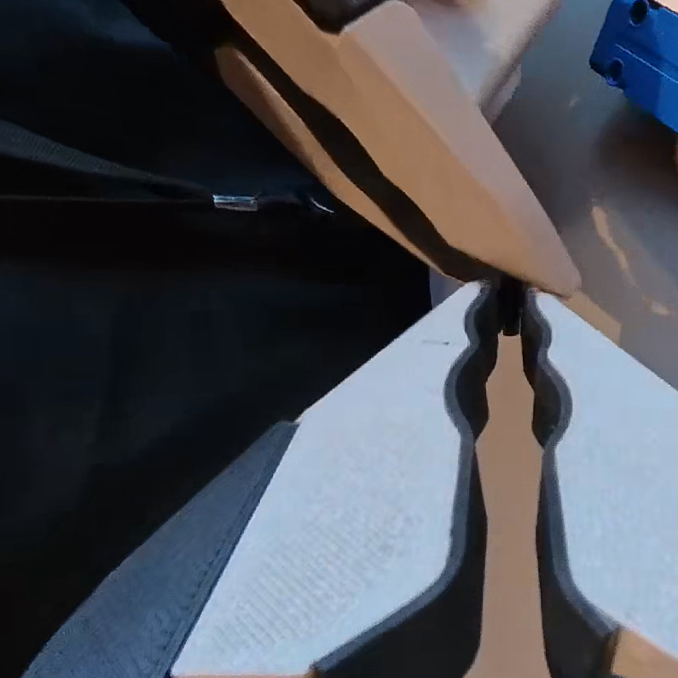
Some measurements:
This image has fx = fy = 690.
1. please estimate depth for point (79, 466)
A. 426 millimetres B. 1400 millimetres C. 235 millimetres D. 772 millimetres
C
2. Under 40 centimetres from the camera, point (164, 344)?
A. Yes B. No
A
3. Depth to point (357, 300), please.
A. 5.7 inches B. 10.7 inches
B
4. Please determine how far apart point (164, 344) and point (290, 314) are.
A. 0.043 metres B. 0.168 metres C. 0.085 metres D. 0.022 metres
A
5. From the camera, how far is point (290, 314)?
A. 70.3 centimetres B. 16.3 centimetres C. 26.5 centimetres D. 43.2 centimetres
C
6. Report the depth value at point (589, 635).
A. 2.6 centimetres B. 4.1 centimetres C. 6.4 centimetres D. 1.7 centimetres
C
